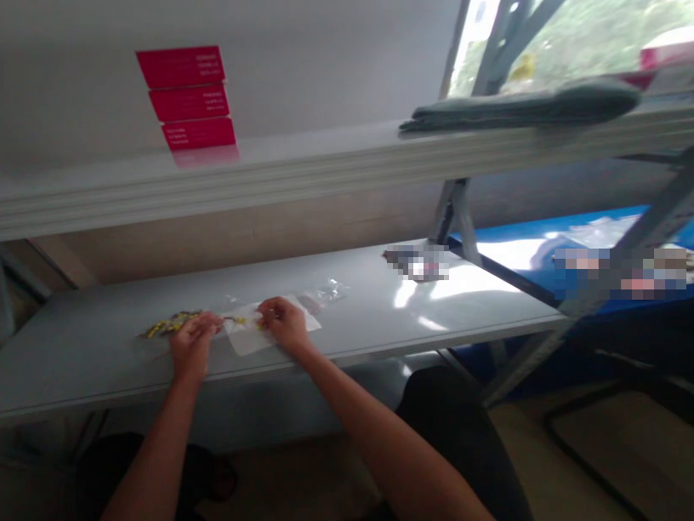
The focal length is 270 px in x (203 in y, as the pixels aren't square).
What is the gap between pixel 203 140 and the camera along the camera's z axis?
36.6cm

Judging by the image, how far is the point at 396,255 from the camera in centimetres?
82.3

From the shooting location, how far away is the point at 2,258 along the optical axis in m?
0.464

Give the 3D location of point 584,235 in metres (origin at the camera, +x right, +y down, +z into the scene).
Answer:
(0.605, -0.095, 0.922)

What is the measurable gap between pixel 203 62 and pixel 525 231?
930mm

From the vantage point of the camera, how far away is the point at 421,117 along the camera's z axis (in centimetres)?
30.6

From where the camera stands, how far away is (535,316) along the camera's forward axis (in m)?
0.635

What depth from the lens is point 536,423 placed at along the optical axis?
1.020 m

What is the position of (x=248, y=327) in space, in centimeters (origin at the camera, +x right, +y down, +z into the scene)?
(-19.6, 17.8, 51.9)

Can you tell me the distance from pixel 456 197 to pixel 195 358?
0.776 metres

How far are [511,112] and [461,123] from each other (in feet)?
0.121

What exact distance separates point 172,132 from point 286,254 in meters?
0.672

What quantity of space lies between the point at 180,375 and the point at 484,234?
857 millimetres

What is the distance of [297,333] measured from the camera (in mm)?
455

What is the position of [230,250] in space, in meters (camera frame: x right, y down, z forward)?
(-0.402, -0.043, 0.875)

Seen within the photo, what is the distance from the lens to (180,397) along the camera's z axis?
1.113 feet

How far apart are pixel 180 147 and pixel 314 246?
683 millimetres

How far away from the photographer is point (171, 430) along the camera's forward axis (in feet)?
1.005
